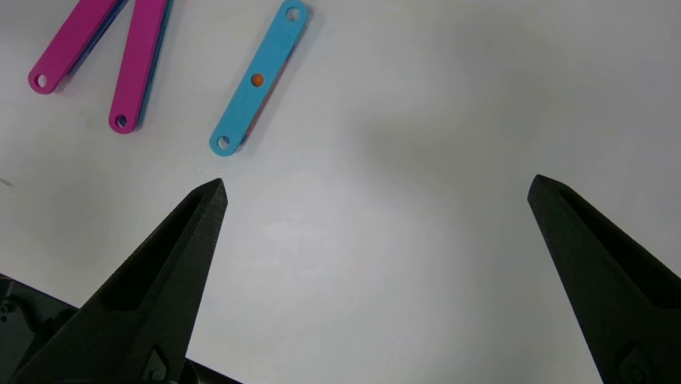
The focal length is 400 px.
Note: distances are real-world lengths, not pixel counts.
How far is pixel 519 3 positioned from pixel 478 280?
0.645 feet

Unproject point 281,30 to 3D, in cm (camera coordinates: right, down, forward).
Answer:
(-4.0, -11.0, 27.6)

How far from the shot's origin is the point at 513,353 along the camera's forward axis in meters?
0.291

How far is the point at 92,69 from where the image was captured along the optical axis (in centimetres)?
30.3

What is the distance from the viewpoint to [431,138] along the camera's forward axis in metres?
0.284

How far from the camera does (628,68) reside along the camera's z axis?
27.0cm

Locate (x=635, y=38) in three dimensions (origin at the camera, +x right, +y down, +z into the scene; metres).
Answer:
(0.202, -0.105, 0.269)

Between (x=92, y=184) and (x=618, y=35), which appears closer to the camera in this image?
(x=618, y=35)

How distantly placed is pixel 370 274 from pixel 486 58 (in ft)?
0.575

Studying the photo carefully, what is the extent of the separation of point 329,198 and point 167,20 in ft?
0.576

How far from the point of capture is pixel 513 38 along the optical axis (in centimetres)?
27.5

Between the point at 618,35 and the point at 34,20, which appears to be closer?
the point at 618,35

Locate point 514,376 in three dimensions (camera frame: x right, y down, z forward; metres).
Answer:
(0.133, 0.140, 0.293)

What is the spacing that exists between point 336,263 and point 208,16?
203 mm

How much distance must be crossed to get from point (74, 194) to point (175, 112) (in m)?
0.106

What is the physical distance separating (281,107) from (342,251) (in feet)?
0.377

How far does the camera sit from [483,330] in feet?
0.958

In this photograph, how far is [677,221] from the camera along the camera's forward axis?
274 millimetres

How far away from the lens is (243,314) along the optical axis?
30.9 centimetres

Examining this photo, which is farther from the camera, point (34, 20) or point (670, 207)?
point (34, 20)

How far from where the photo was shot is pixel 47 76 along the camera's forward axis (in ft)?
0.965
